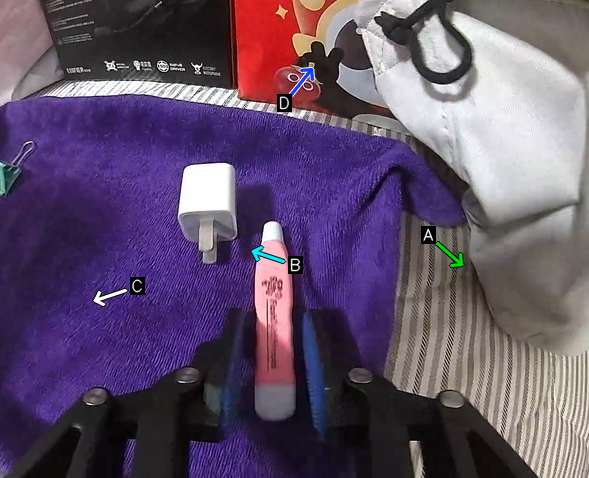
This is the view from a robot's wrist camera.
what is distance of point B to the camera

5.7 inches.

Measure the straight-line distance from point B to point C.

3.3 inches.

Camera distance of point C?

4.9 inches.

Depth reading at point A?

6.2 inches.

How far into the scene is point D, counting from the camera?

6.8 inches.

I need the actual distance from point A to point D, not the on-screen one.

6.0 inches.

